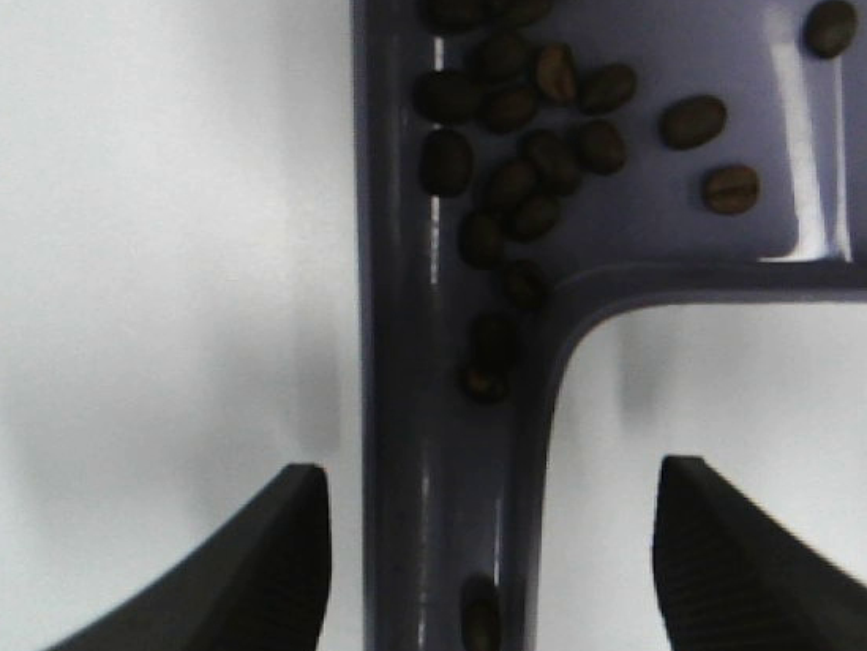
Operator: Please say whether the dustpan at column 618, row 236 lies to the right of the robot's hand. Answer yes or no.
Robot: Yes.
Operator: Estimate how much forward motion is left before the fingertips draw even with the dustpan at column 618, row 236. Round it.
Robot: 4 cm.
